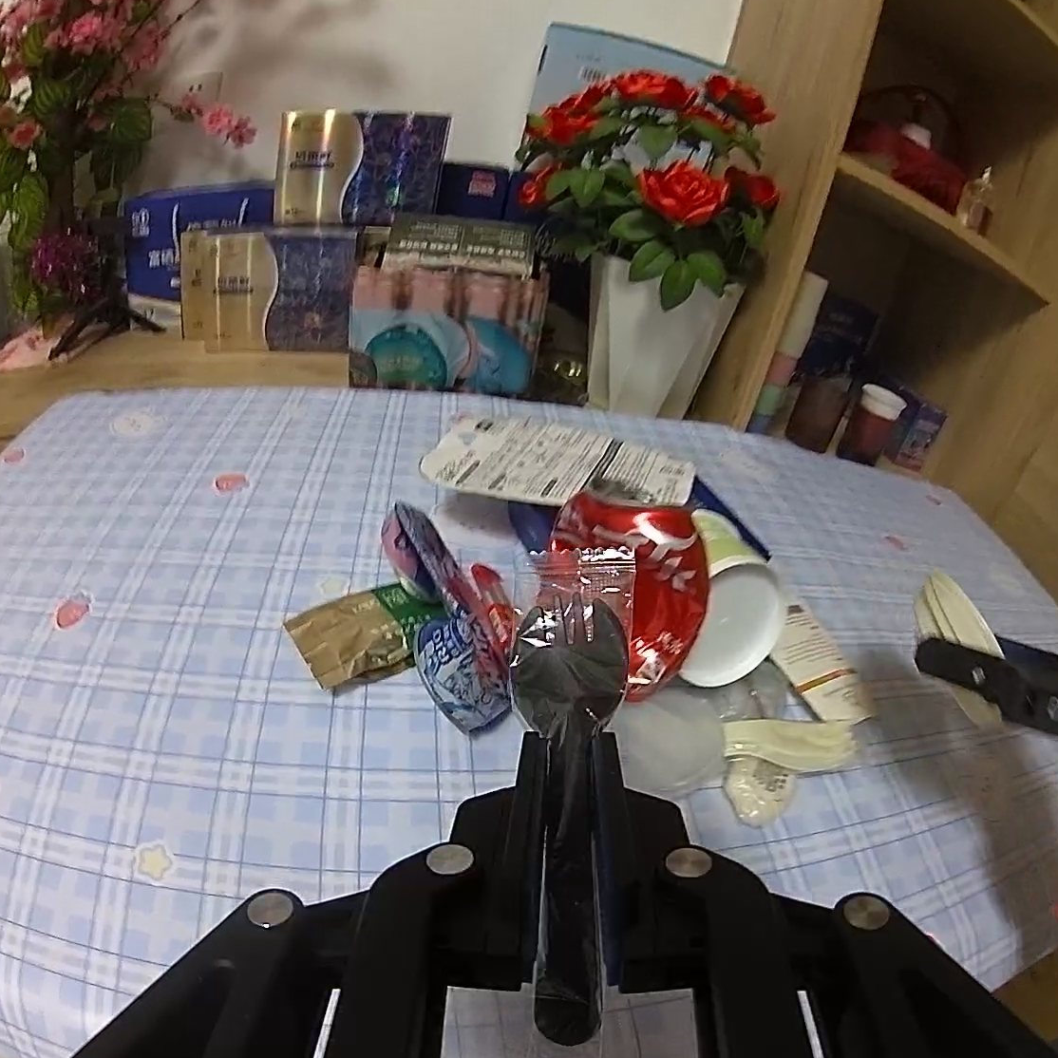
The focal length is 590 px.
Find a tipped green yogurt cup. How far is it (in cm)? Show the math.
Position in the image: (731, 617)
Opposite edges: (727, 684), (740, 536)
Size in pixels = √((740 - 727)² + (684 - 536)²) = 149 px
Physical size ≈ 7.8 cm
Depth = focal length · physical size / size in pixels = 590 · 7.8 / 149 = 30.9 cm
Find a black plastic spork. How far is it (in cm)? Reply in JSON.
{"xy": [570, 665], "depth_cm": 12.6}
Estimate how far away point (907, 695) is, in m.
0.362
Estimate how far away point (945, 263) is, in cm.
69.6
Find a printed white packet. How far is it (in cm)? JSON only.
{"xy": [560, 465], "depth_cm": 36.4}
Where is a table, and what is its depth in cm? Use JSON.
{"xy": [95, 632], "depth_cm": 25.6}
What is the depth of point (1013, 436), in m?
0.662
